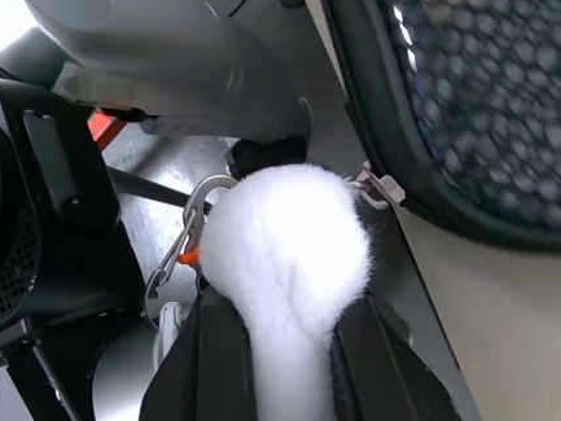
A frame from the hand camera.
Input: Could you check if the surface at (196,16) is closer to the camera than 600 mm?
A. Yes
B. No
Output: A.
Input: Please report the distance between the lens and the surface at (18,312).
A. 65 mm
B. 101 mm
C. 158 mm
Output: C.
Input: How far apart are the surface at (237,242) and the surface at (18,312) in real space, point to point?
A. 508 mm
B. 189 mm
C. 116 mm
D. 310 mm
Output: C.
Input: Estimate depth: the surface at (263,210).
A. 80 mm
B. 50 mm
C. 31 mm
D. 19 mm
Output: A.
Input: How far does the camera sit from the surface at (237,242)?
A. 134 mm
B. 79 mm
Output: B.
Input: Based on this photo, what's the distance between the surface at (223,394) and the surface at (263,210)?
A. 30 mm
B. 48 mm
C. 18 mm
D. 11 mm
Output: A.
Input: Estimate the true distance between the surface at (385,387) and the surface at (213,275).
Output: 31 mm.
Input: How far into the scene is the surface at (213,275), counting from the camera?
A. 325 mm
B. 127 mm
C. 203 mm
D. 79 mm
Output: D.
